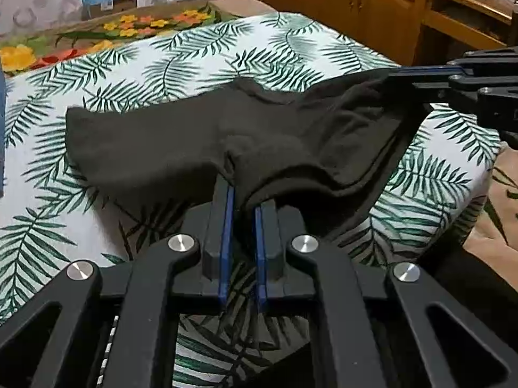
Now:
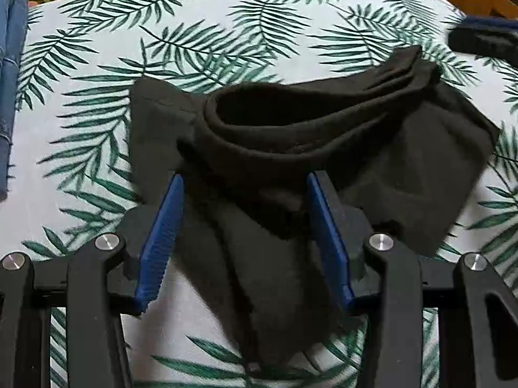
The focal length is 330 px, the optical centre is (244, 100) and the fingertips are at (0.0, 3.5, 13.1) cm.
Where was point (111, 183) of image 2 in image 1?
[64, 181]
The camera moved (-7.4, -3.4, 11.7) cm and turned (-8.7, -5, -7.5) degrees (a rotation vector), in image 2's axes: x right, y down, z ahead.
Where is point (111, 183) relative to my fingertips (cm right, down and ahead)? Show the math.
Same point in image 1: (64, 181)
Lens distortion: significant, but it mostly cancels in the depth
Without the rotation = (64, 181) rotated by (8.7, 5, 7.5) degrees = (98, 107)
Disparity in y = 107 - 183 = -76 px
Pixels from centre = 107 - 100 = 7 px
Depth = (focal length * move down - pixels from centre * move ahead) / disparity = (330 * (-3.4) - 7 * 11.7) / (-76) = (-1122 - 81.9) / (-76) = -1203.9 / (-76) = 15.8 cm
Right of the camera ≈ -7.0 cm
Down from the camera ≈ 4.3 cm
From the fingertips = (right, down, depth) - fingertips = (-7.0, 4.3, 15.8) - (0.0, 3.5, 13.1) = (-7.0, 0.8, 2.7) cm
Would the fingertips close on that exact spot? no
